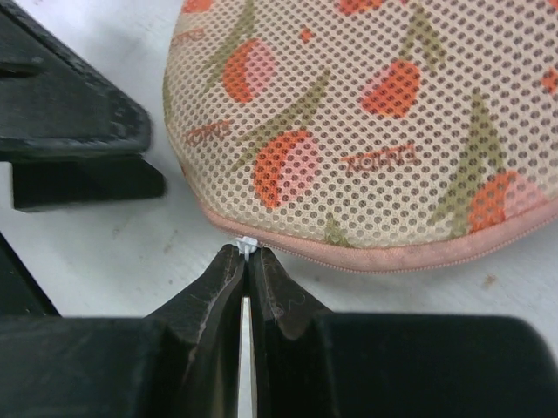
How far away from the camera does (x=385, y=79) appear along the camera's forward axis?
13.1 cm

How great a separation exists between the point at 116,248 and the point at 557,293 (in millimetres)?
205

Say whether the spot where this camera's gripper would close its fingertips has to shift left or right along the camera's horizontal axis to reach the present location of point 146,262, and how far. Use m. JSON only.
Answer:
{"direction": "left", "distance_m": 0.059}

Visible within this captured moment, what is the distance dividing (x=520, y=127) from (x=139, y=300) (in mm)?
181

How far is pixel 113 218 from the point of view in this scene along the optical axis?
0.213 metres

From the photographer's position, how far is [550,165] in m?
0.112

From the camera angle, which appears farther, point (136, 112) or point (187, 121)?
point (187, 121)

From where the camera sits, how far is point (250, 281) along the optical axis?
11.8 centimetres

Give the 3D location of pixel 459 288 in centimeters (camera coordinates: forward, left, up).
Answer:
(15.5, -7.1, -3.2)

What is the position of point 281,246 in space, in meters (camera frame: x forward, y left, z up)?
(0.132, -0.001, -0.013)

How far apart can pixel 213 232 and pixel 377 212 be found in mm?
97

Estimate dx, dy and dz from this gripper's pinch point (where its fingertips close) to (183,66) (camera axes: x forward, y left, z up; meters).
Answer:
(0.010, 0.028, 0.079)

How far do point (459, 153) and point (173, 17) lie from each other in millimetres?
196

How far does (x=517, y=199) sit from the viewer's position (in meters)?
0.112

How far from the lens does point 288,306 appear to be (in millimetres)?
86

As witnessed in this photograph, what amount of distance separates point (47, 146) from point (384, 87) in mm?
106

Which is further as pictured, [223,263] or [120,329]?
[223,263]

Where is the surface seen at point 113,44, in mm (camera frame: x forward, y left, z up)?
(243, 110, 109)

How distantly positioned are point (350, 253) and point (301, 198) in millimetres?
24

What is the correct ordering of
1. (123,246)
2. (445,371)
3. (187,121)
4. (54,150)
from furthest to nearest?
(123,246) → (187,121) → (54,150) → (445,371)

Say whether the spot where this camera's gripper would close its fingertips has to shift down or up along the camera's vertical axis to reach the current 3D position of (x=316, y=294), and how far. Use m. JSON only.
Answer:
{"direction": "down", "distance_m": 0.020}

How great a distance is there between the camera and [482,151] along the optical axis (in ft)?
0.381

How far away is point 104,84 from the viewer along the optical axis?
0.361 feet

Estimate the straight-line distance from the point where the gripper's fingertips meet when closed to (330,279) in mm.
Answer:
44

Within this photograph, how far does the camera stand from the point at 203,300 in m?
0.089

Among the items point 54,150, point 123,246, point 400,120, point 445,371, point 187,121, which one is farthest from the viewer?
point 123,246

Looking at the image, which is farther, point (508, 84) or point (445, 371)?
point (508, 84)
